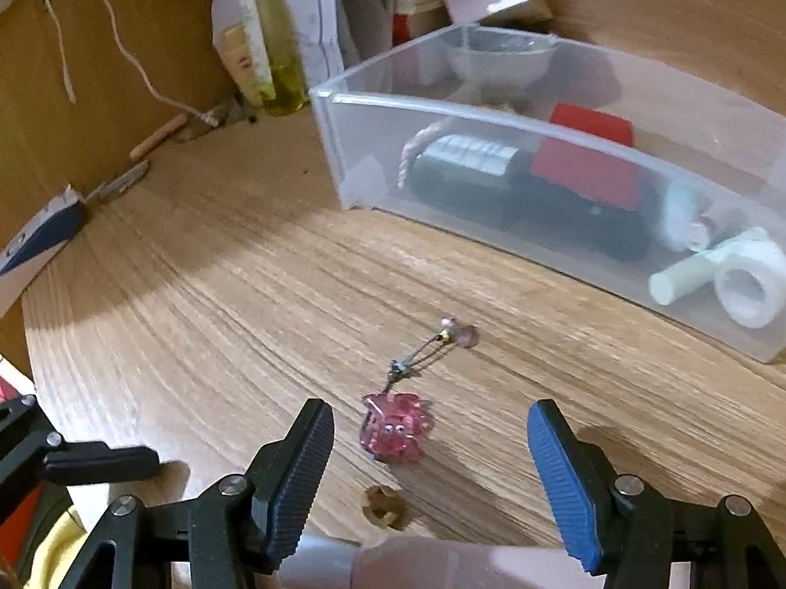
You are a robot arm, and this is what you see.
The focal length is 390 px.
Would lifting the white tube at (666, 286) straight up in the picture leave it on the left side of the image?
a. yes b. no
b
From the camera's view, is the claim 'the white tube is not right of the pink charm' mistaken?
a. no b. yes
b
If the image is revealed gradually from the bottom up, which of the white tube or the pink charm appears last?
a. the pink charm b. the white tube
b
